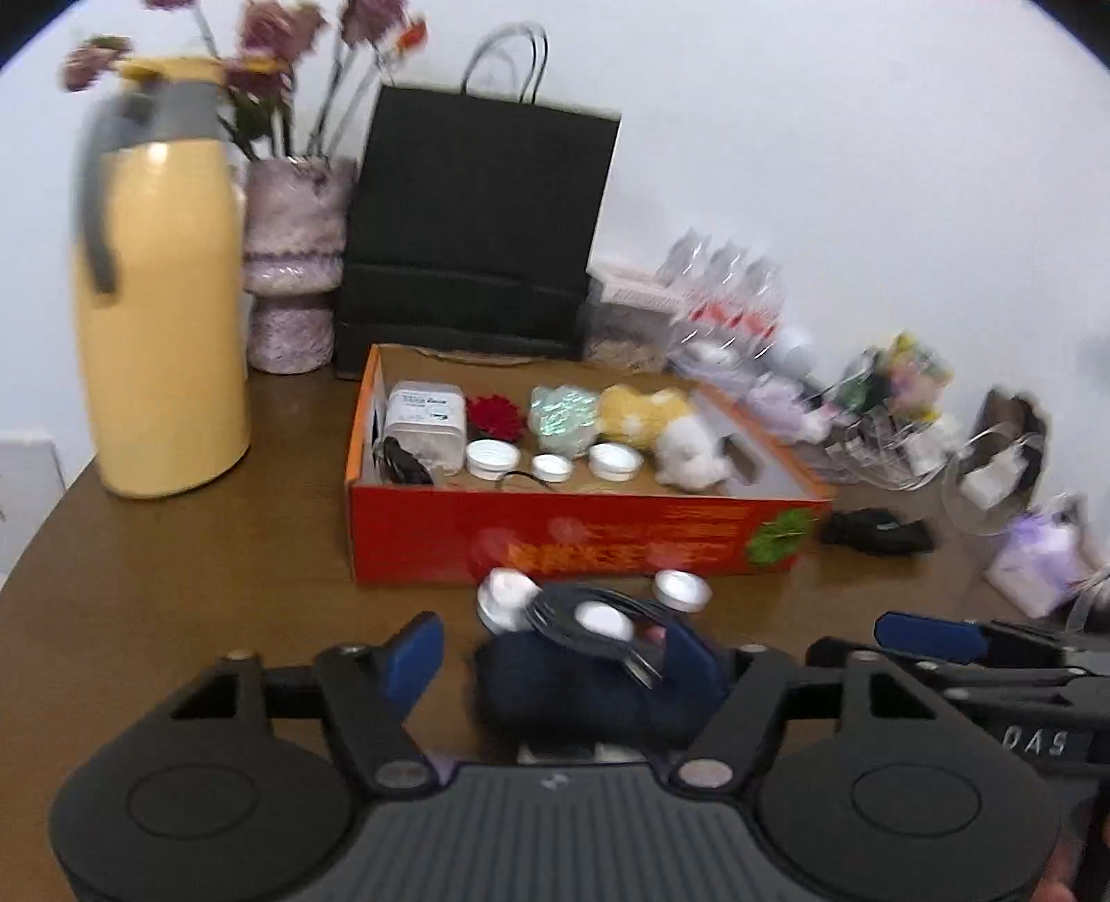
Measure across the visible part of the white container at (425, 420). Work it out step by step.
Physical span ≈ 6.3 cm
Opposite edges: (384, 421), (467, 432)
Apparent span = sqrt((467 - 384)^2 + (432 - 421)^2) = 84 px
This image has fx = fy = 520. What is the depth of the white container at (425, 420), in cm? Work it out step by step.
Distance from the camera = focal length * physical span / apparent span = 520 * 6.3 / 84 = 39.0 cm
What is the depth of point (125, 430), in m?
0.259
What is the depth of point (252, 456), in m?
0.365
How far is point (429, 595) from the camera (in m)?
0.289
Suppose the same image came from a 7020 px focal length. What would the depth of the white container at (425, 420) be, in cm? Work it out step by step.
Distance from the camera = focal length * physical span / apparent span = 7020 * 6.3 / 84 = 526.5 cm
